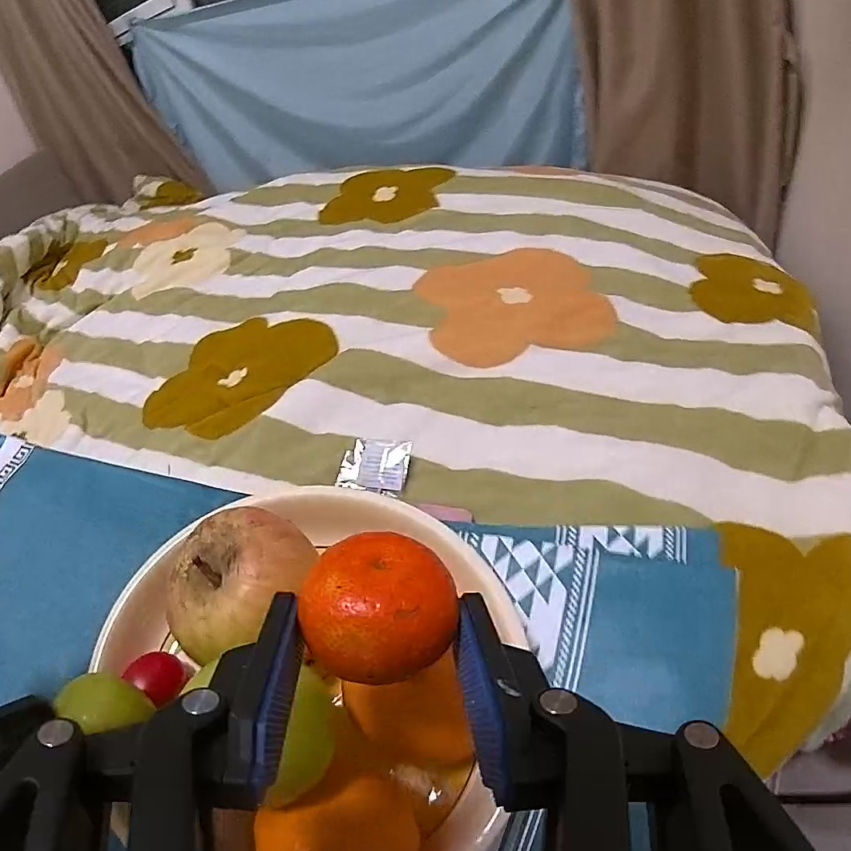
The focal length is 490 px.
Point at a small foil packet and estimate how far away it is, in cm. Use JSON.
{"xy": [377, 462], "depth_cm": 51.4}
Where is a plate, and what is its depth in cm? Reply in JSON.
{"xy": [477, 570], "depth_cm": 19.3}
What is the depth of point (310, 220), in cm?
91.0
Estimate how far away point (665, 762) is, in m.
0.061
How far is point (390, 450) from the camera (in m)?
0.523
